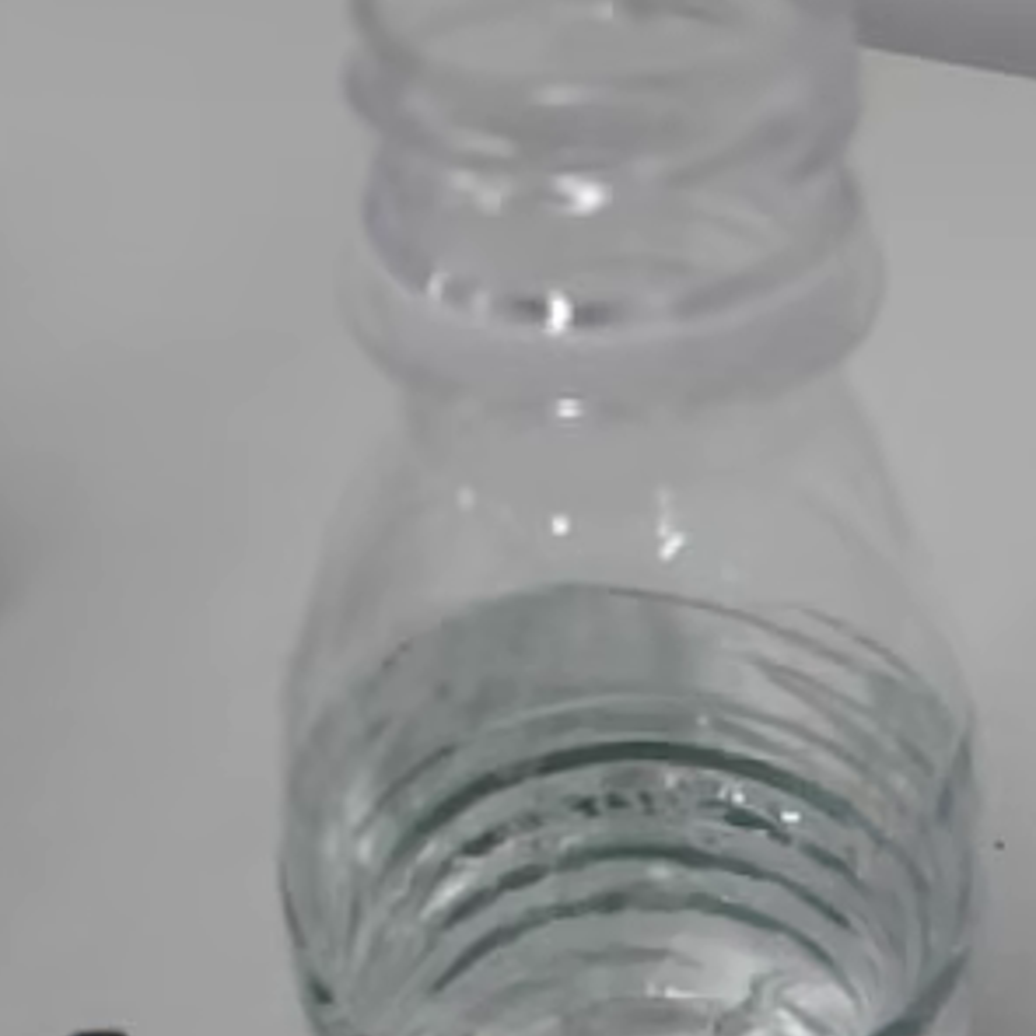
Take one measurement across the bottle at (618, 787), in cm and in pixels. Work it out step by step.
Physical size ≈ 11.8 cm
Endpoints: (288, 787), (971, 787)
Size in pixels = 971 - 288 = 683 px
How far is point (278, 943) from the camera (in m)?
0.276
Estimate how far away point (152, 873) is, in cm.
28.8
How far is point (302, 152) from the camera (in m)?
0.467
